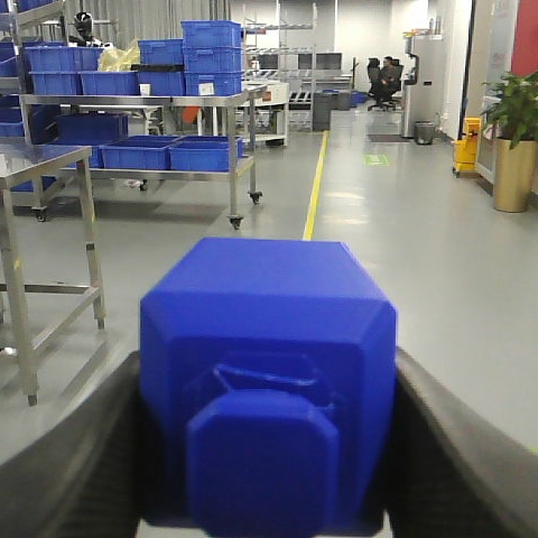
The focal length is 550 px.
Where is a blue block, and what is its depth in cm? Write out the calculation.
Location: (251, 314)
Edge pixels: (140, 385), (394, 390)
Apparent size = √((394 − 140)² + (390 − 385)²) = 254 px
Real size ≈ 4.5 cm
Distance from the camera = focal length × real size ÷ apparent size = 550 × 4.5 ÷ 254 = 9.7 cm
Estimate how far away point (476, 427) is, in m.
0.087
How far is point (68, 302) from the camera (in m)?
2.628
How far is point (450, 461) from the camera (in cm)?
7.8
